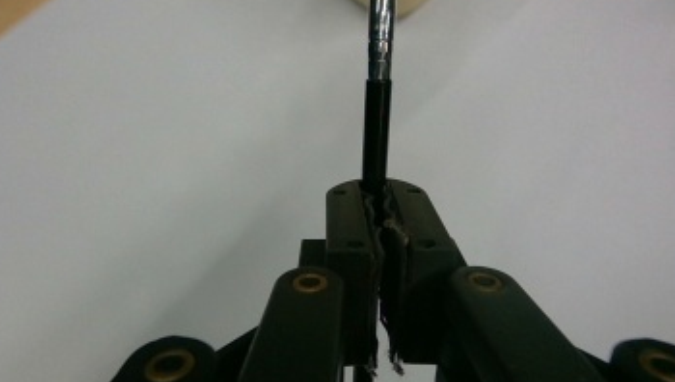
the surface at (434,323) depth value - 3.1 in.
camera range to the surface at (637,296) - 8.5 in.
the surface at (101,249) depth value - 9.1 in.
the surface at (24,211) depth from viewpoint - 9.4 in.
